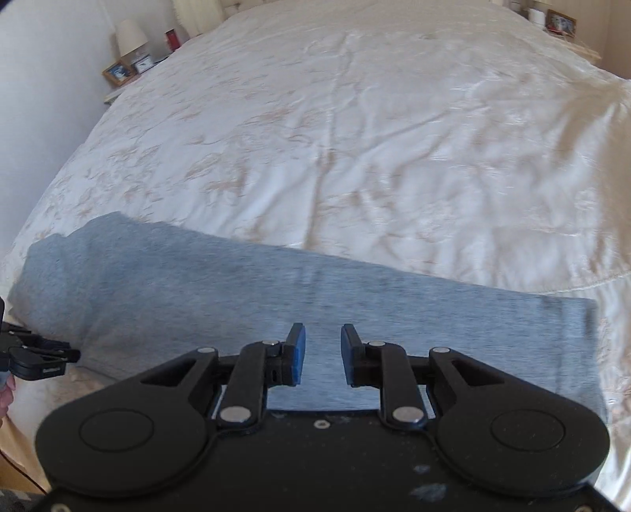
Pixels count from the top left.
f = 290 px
the spot at (x=532, y=67) behind the spot at (x=290, y=238) (depth) ... 12.9 centimeters.
camera range to the spot at (x=192, y=273) ... 28.6 centimeters.
Euclidean distance the spot at (x=532, y=67) to the spot at (x=127, y=231) ... 86.6 centimeters.
